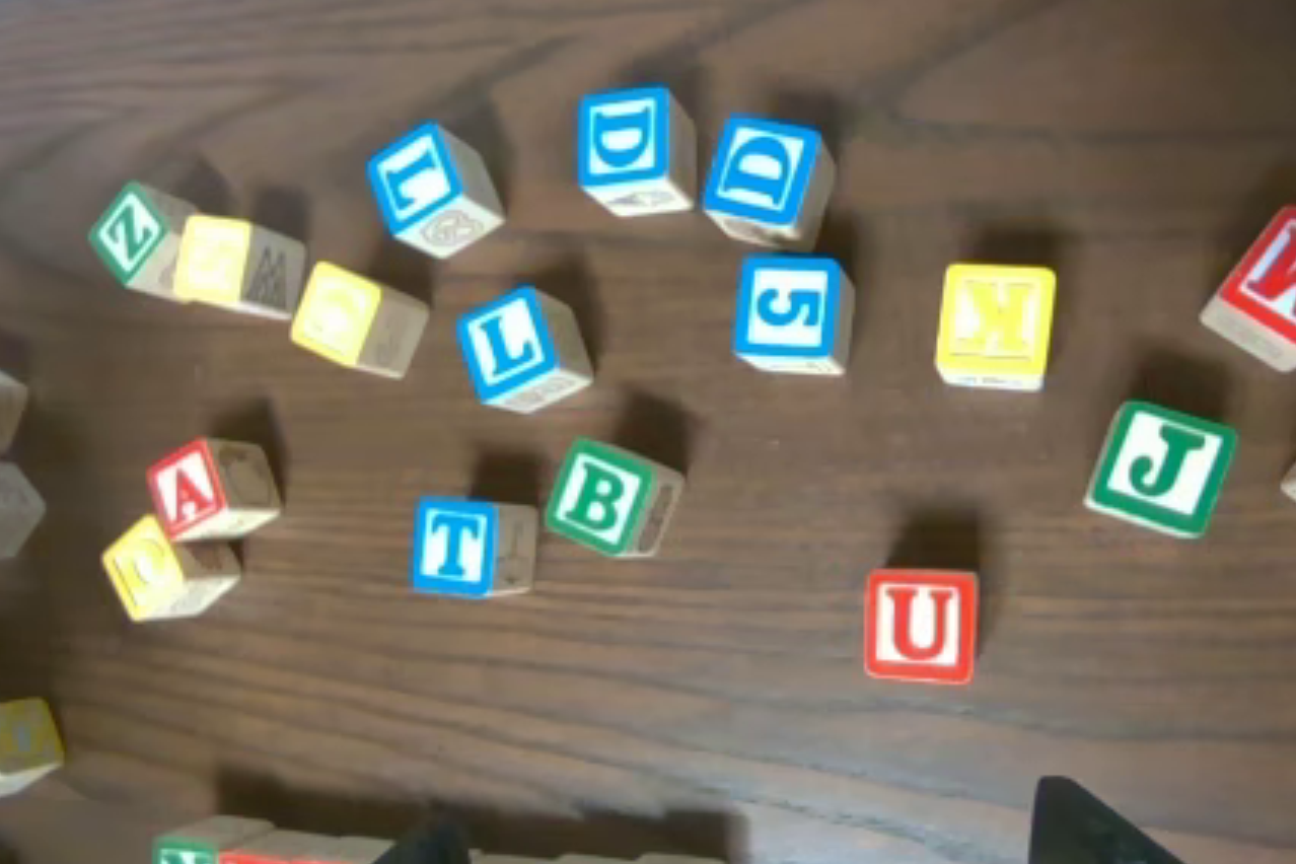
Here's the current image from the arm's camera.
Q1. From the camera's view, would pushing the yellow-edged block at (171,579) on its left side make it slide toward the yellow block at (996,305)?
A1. yes

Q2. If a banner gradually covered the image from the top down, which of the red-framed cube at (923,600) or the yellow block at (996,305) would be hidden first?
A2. the yellow block

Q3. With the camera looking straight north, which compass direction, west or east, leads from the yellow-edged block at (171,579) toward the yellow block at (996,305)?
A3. east

